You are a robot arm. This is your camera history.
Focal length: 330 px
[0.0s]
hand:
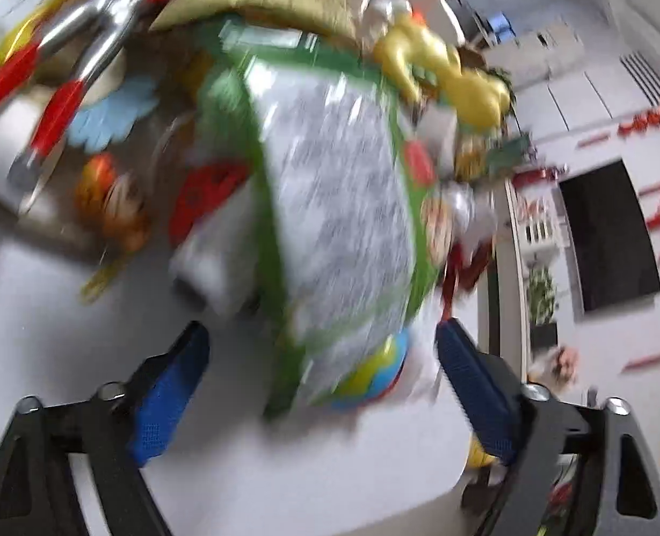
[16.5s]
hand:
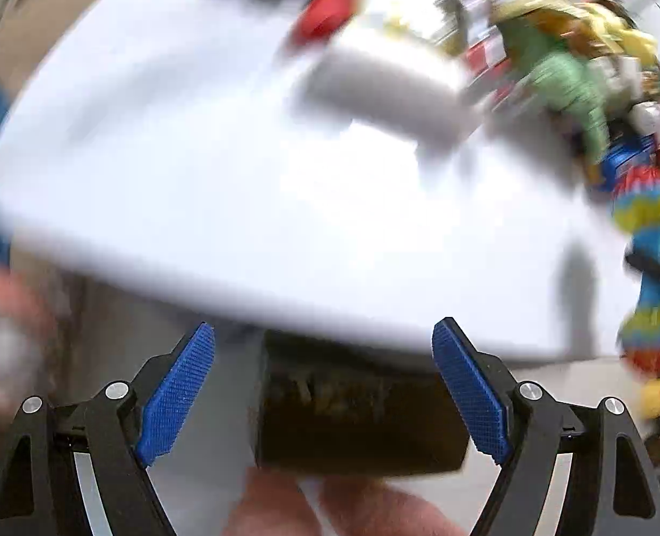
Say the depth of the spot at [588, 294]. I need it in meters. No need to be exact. 0.2 m
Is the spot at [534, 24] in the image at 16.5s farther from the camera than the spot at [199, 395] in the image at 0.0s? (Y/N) Y
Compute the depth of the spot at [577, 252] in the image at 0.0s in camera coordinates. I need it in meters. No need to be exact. 2.0 m
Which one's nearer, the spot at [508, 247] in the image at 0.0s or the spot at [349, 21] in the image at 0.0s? The spot at [349, 21] in the image at 0.0s
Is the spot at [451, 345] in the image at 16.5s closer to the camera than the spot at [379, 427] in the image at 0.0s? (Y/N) Y
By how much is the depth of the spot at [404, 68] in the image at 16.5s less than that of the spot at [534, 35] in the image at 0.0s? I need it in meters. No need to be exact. 2.3 m
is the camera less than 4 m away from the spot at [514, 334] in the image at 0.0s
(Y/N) Y
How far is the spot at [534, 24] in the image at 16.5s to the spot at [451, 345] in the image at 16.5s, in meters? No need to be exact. 0.3 m
